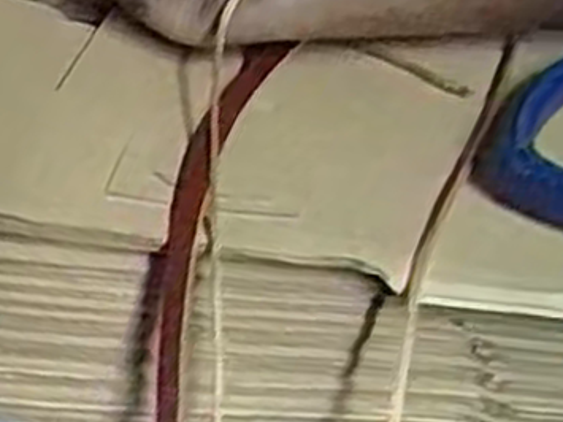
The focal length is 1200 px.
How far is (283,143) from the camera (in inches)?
9.83

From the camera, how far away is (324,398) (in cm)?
23.5

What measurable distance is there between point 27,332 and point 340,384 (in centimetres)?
6.2

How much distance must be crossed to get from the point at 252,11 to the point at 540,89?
0.209 feet

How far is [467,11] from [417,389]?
3.43 inches

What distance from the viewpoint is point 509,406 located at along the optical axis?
0.232 meters

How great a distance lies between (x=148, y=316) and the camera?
0.771ft

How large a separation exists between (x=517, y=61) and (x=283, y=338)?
0.094m

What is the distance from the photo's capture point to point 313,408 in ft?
0.773

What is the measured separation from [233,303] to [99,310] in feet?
0.089

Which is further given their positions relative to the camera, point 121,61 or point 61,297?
point 121,61

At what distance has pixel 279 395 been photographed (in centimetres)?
23.5

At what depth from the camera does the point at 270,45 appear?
26.9 cm

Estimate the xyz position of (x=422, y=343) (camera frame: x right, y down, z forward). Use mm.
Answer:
(26, 25, 228)

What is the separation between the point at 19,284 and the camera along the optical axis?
23.7 cm

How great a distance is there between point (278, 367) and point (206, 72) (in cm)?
7.6

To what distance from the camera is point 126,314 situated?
0.236 meters

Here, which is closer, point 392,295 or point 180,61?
point 392,295

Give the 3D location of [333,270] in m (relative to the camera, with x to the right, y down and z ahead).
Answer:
(0.010, 0.011, 0.228)

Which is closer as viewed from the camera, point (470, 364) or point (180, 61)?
point (470, 364)

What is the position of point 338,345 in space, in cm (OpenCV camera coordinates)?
(1.1, 2.6, 23.3)
